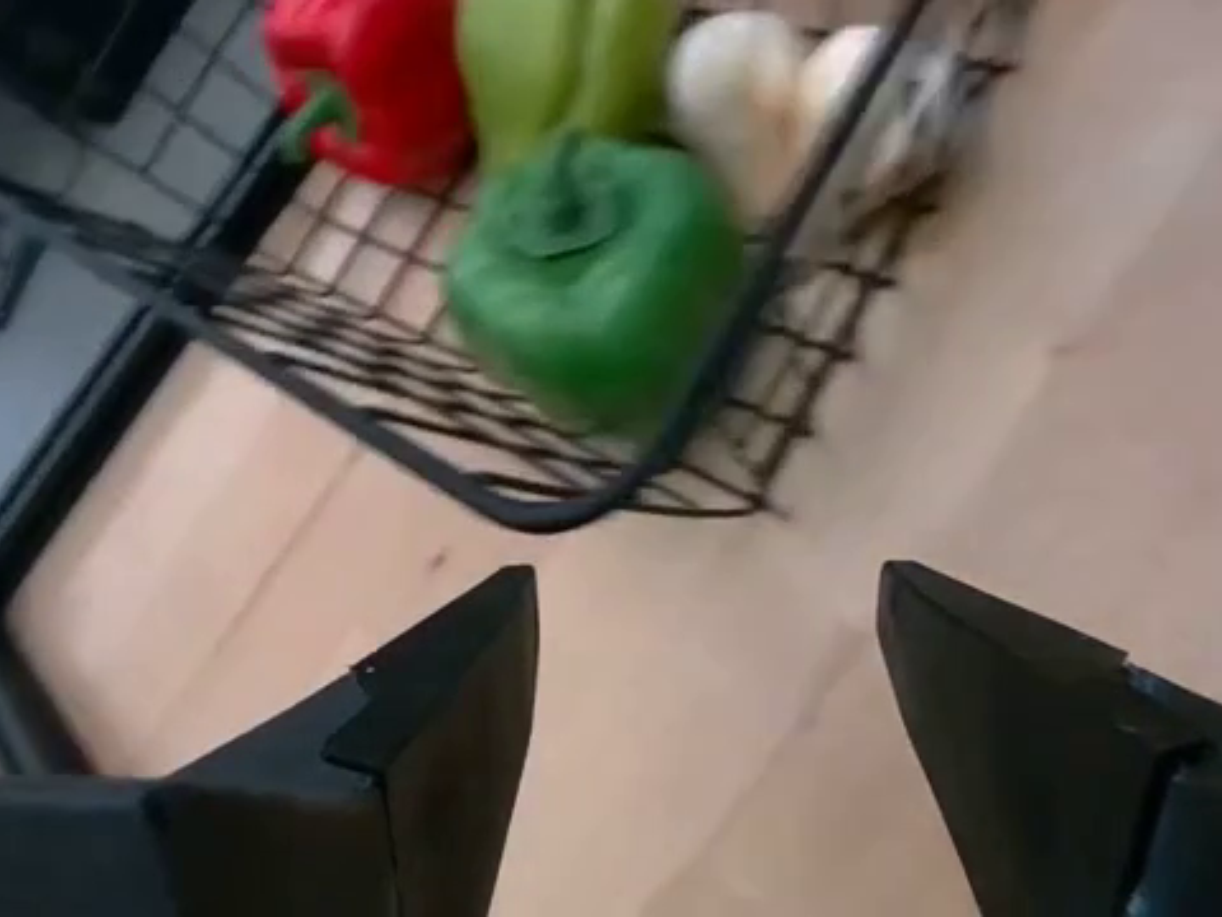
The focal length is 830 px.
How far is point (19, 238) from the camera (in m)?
2.077
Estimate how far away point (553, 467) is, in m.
0.268
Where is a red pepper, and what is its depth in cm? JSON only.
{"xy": [362, 52], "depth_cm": 26.6}
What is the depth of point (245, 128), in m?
0.360
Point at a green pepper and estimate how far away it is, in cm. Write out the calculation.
Pixel: (596, 253)
Opposite edges: (534, 400), (651, 148)
Apparent span = √((651 - 534)² + (400 - 148)²) = 278 px
True span ≈ 6.9 cm
Distance = focal length · true span / apparent span = 830 · 6.9 / 278 = 20.6 cm
